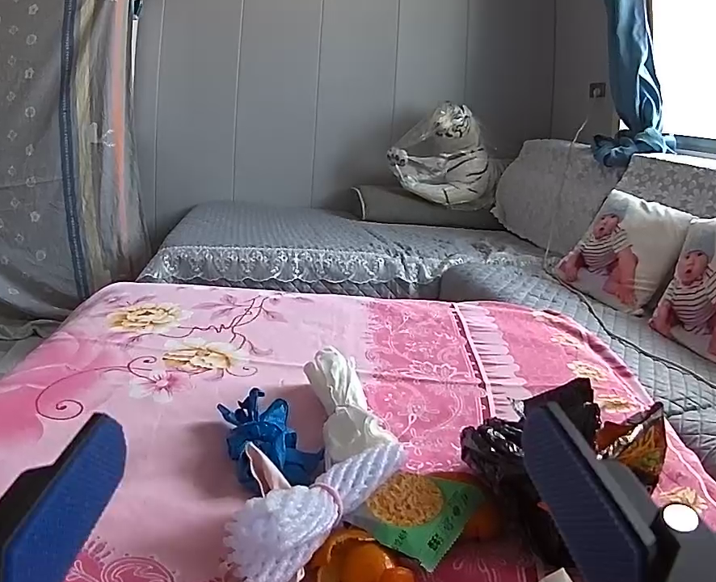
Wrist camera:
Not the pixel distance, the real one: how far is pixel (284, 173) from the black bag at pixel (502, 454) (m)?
2.28 metres.
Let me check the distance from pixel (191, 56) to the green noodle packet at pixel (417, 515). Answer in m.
2.41 metres.
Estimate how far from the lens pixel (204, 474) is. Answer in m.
0.35 metres.
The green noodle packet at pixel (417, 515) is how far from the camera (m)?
0.28 metres.
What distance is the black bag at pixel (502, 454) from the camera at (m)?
0.30 metres.
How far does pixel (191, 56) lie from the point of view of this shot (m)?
2.14 metres.
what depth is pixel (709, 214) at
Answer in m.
1.24 metres.
